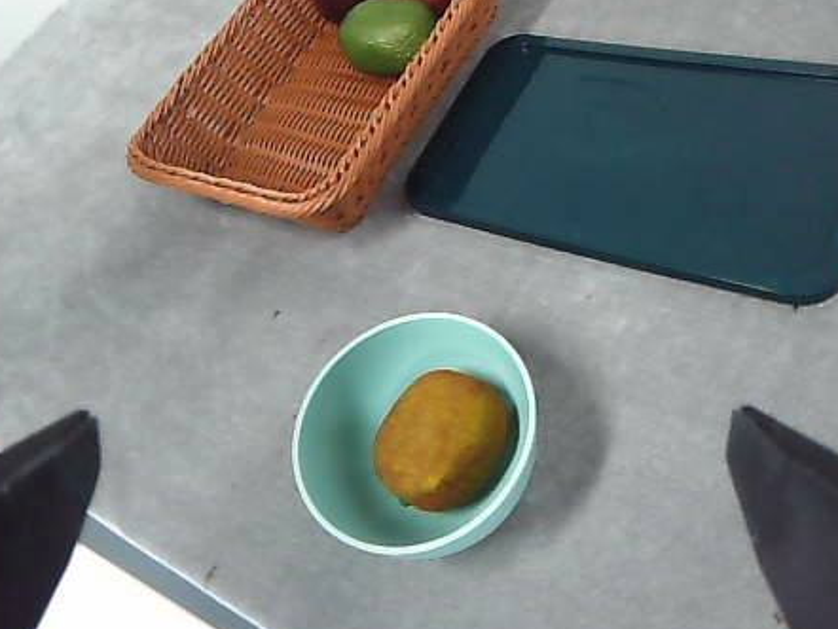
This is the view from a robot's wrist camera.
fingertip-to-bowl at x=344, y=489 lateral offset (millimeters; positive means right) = -34
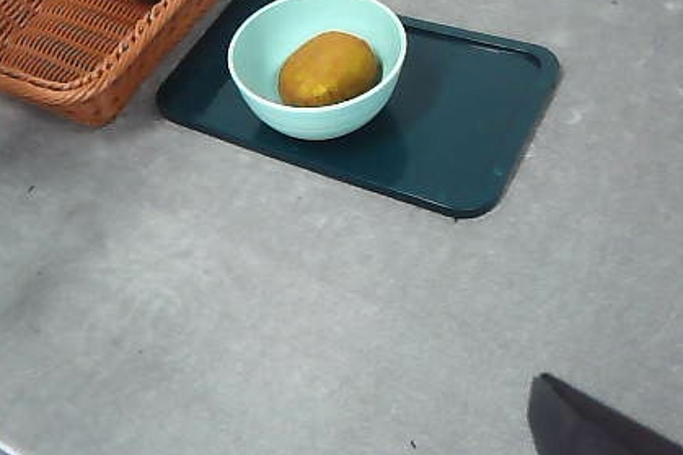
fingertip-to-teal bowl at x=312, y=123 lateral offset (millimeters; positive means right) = 34
